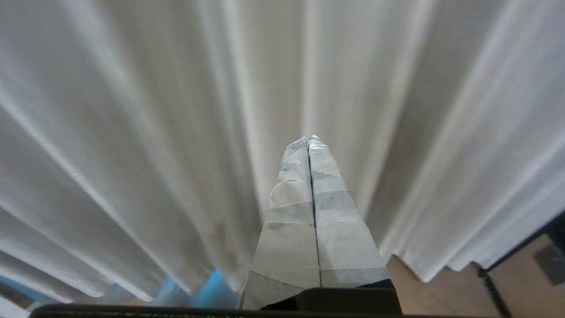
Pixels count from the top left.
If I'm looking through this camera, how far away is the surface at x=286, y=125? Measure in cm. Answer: 60 cm
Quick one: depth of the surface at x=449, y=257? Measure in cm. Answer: 89 cm
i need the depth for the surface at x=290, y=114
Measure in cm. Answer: 58 cm
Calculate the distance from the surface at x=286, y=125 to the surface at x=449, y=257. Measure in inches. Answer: 28 in
